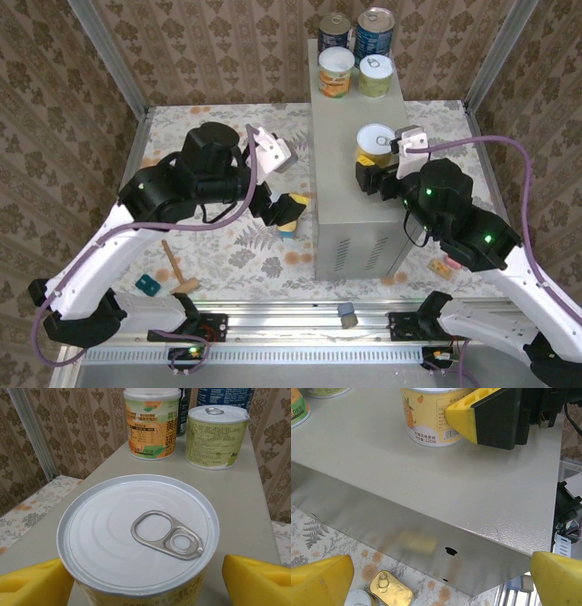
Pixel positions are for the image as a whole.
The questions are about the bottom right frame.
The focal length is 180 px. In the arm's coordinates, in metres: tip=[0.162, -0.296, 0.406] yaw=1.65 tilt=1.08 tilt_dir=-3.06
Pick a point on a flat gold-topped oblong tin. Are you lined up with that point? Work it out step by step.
Flat gold-topped oblong tin: at (390, 589)
Where the gripper would land if it went straight down: (441, 578)
Gap right in the image ≈ -0.114 m
Gap up in the image ≈ 0.037 m, ignoring height (the point only appears below the landing spot because of the viewpoint)
Image right, in the arm's axes = (cos(yaw), sin(yaw)) = (cos(1.65), sin(1.65)) = (-0.079, 0.997)
Image up, in the arm's axes = (-sin(yaw), cos(yaw)) = (-0.997, -0.079)
Move = gap right × image right + gap up × image up = -0.114 × (-0.079, 0.997) + 0.037 × (-0.997, -0.079) = (-0.028, -0.117) m
New position = tip + move = (0.162, -0.296) + (-0.028, -0.117) = (0.134, -0.413) m
Distance to move = √((-0.028)² + (-0.117)²) = 0.120 m
Lined up (within 0.02 m)? 0.120 ≥ 0.02, so no
